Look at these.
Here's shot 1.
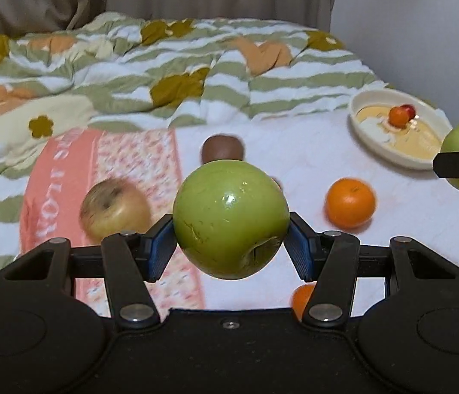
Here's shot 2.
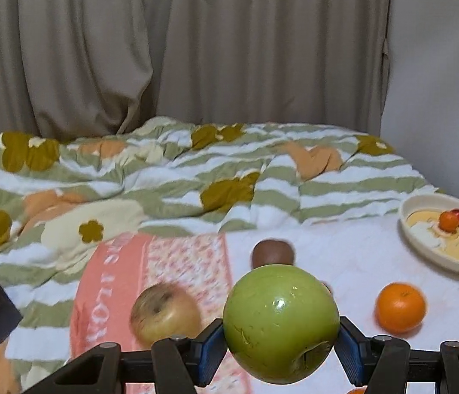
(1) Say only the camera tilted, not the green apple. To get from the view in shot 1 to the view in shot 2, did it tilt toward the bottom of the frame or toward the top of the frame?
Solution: toward the top of the frame
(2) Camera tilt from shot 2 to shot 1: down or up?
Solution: down
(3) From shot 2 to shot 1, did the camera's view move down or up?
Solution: down
